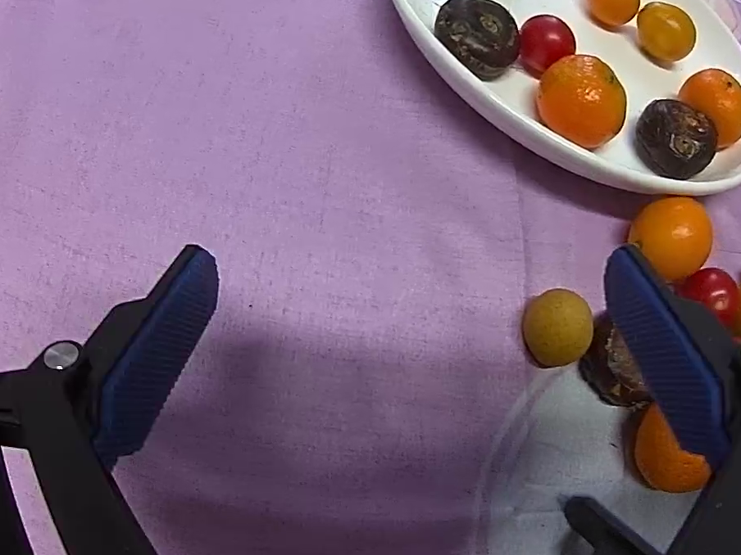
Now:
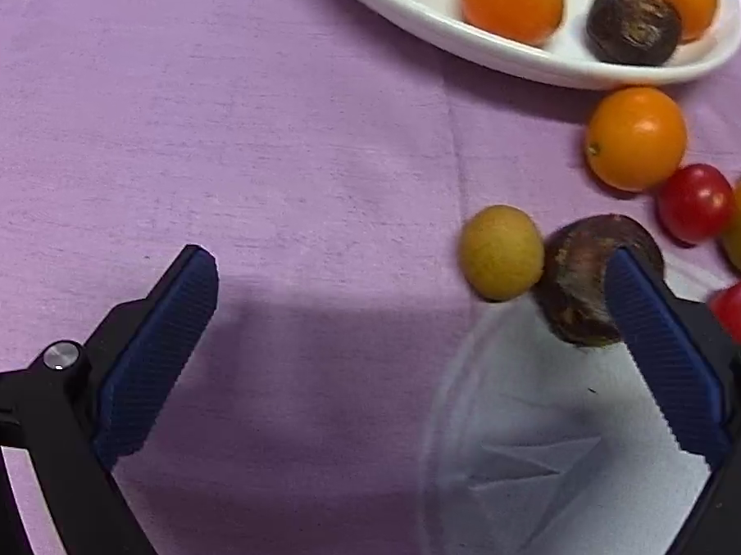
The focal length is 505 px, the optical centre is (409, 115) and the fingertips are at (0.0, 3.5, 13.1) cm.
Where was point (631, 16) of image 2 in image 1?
[677, 130]
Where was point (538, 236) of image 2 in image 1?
[589, 315]
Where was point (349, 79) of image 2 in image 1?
[434, 159]
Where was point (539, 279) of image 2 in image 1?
[588, 351]
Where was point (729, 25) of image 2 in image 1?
out of view
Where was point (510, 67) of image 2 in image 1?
[574, 167]
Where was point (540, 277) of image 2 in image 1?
[588, 349]
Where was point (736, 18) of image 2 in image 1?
out of view
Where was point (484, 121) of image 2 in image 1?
[547, 211]
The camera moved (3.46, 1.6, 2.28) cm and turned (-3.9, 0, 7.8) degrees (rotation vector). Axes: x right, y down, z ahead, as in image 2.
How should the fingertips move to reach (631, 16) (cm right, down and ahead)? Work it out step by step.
Same point in image 1: (677, 130)
Lens distortion: too large to triangulate
Depth by eye ≈ 19.2 cm
Right of the camera ≈ 9.2 cm
Down from the camera ≈ -4.1 cm
From the fingertips = (right, down, depth) - fingertips = (9.2, -4.1, 19.2) - (0.0, 3.5, 13.1) = (9.2, -7.6, 6.1) cm
Between the fingers? no
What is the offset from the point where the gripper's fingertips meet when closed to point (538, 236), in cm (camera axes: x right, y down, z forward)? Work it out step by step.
Same point in image 1: (589, 315)
Lens distortion: too large to triangulate
Depth by eye ≈ 14.3 cm
Right of the camera ≈ 3.8 cm
Down from the camera ≈ 3.6 cm
From the fingertips = (right, down, depth) - fingertips = (3.8, 3.6, 14.3) - (0.0, 3.5, 13.1) = (3.8, 0.1, 1.2) cm
Between the fingers? maybe
